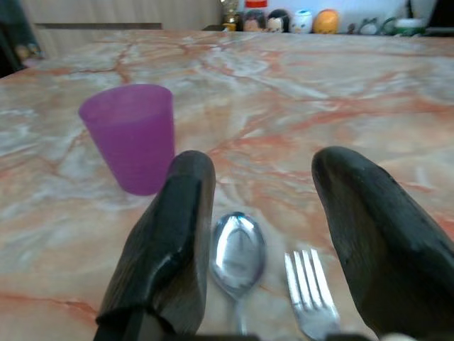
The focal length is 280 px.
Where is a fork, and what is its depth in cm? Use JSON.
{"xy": [309, 292], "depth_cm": 17.8}
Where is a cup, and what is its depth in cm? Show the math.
Position in the image: (131, 135)
Edges: (94, 142), (173, 138)
Apparent span = √((173 - 94)² + (142 - 138)²) = 79 px
True span ≈ 6.1 cm
Distance = focal length × true span / apparent span = 280 × 6.1 / 79 = 21.6 cm
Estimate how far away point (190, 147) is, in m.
0.32
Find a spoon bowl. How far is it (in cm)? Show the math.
Position in the image: (240, 250)
Edges: (211, 271), (262, 274)
Apparent span = √((262 - 211)² + (274 - 271)²) = 51 px
True span ≈ 3.4 cm
Distance = focal length × true span / apparent span = 280 × 3.4 / 51 = 18.7 cm
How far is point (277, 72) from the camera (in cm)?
49.2
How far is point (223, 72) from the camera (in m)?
0.51
